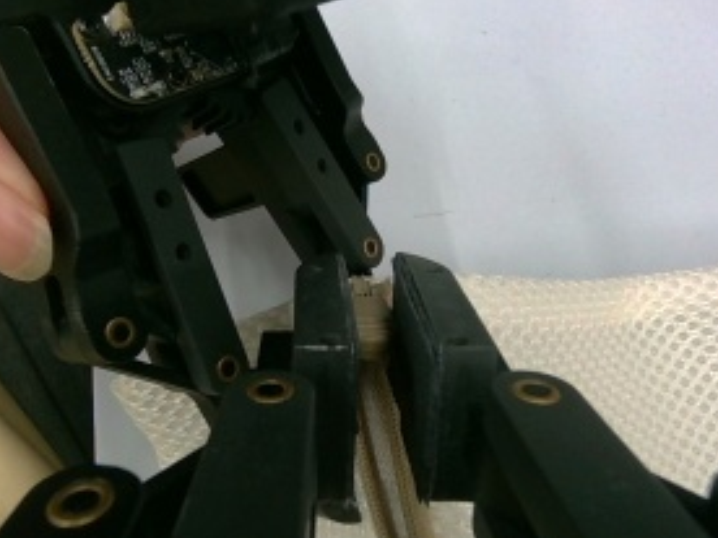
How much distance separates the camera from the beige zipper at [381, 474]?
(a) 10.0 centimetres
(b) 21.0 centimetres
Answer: a
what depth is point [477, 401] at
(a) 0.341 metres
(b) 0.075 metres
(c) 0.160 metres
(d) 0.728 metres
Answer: b
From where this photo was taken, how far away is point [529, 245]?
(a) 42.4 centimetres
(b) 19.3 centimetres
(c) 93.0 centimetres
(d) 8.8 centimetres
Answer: b
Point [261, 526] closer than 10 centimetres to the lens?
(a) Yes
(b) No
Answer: a
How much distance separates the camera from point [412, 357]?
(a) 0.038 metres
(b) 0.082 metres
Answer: b
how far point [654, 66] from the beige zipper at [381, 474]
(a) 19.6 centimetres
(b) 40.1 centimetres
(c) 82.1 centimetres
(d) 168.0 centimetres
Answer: a
